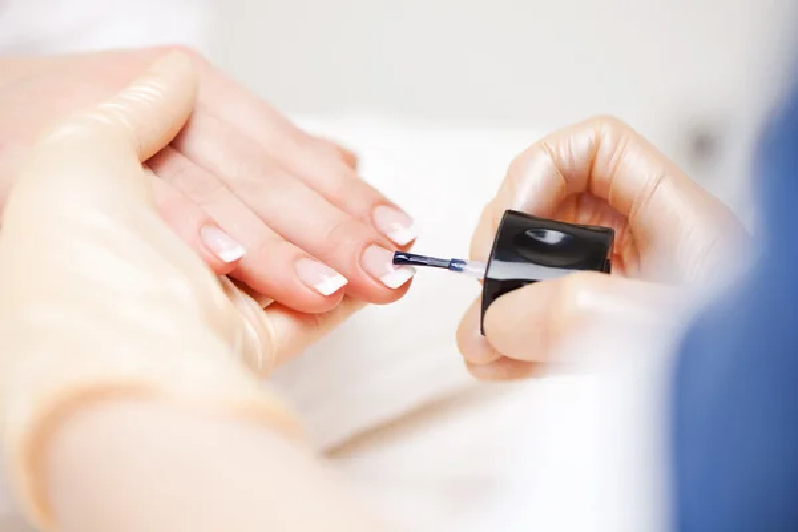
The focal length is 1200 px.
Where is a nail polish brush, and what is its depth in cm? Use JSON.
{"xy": [527, 256], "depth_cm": 31.1}
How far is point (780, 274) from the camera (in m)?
0.22
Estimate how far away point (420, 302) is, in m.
0.42
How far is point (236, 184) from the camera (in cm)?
38.0
